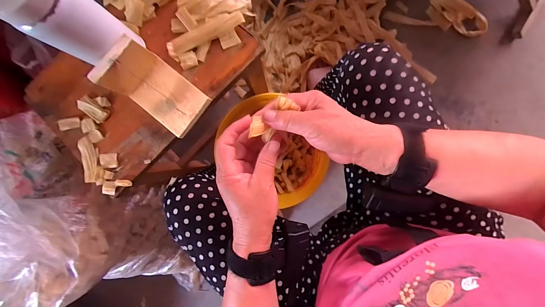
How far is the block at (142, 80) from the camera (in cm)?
37.8
